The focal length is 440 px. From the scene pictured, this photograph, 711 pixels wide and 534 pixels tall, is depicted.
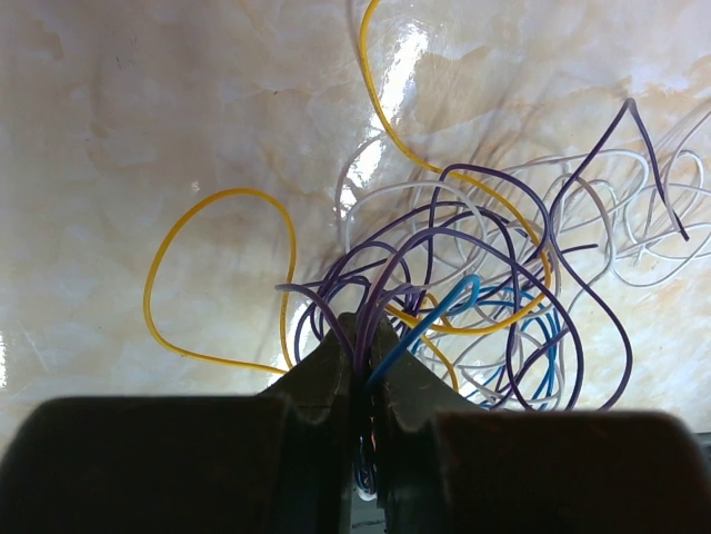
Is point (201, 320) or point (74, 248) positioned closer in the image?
point (74, 248)

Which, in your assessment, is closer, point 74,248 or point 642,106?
point 74,248

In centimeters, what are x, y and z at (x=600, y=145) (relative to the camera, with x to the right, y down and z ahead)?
(10.7, -5.5, 19.2)

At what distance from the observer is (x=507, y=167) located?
0.605 feet

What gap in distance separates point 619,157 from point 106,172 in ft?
0.695

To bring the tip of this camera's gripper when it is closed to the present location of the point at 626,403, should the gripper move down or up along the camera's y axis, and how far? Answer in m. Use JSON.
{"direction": "down", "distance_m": 0.101}

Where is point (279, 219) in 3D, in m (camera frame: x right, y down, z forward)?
(-0.031, -0.018, 0.166)

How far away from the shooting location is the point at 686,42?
173 mm

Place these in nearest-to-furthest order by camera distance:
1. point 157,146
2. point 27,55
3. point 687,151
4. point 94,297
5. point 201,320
point 27,55 < point 157,146 < point 94,297 < point 201,320 < point 687,151

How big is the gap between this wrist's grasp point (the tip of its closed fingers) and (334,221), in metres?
0.047

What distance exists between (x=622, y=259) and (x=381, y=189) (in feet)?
0.542

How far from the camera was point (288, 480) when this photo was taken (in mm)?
45

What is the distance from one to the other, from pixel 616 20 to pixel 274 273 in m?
0.161

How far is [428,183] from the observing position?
176 mm

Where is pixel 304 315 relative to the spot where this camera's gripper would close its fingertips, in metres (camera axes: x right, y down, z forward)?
(-0.027, 0.003, 0.050)

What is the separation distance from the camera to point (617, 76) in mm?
173

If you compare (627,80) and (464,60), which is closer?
(464,60)

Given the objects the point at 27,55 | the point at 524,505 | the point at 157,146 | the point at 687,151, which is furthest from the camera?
the point at 687,151

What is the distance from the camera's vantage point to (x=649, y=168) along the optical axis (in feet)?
0.691

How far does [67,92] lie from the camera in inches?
4.77

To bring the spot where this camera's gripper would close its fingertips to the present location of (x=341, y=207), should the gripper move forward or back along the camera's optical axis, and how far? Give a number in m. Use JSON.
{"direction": "forward", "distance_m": 0.023}

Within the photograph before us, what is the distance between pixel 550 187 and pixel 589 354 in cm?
16.3

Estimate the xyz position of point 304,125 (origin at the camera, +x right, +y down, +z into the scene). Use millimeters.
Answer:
(-19, -48, 147)

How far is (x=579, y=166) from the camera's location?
0.196 meters

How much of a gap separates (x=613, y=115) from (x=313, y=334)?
0.541ft

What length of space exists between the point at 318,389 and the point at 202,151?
0.096 metres

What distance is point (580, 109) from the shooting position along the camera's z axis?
6.97 inches
